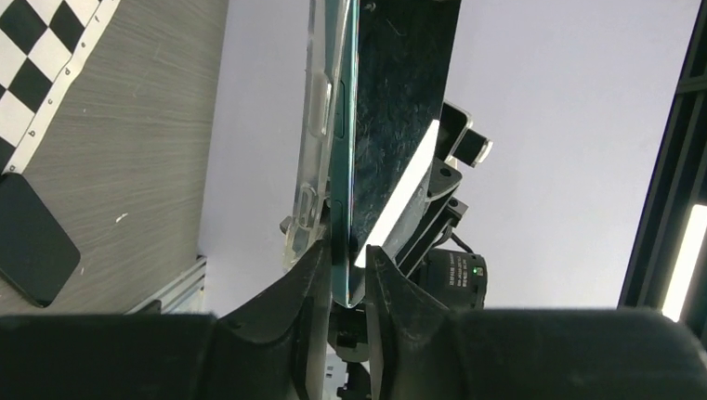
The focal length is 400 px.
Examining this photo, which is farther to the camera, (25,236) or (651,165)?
(651,165)

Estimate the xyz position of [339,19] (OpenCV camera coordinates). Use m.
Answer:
(-0.004, -0.058, 0.127)

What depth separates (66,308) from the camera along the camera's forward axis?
0.470m

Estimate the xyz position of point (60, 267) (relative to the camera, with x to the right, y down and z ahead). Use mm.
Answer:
(-322, 74, 437)

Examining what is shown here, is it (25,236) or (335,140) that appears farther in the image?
(25,236)

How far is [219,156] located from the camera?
0.859 m

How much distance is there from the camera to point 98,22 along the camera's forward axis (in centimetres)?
43.6

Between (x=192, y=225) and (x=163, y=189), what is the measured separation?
163mm

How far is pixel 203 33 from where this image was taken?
0.702 m

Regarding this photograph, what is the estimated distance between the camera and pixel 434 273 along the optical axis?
1.012 ft

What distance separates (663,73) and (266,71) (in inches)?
31.74

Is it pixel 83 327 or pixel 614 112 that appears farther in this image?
pixel 614 112

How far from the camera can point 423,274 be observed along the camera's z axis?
0.308 m

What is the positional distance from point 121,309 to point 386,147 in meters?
0.596

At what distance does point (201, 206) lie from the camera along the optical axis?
829 millimetres

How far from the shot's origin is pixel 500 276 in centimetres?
87.7

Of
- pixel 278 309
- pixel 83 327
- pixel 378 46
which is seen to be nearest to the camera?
pixel 83 327

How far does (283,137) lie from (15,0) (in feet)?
1.752

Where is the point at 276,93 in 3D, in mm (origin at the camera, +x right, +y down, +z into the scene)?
(-161, -223, 835)

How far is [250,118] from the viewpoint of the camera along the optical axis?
2.772ft

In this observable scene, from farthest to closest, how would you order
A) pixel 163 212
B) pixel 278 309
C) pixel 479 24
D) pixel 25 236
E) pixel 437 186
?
pixel 479 24 > pixel 163 212 > pixel 25 236 > pixel 437 186 > pixel 278 309

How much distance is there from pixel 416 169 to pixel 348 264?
5.0cm

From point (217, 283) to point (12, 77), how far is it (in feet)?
2.100
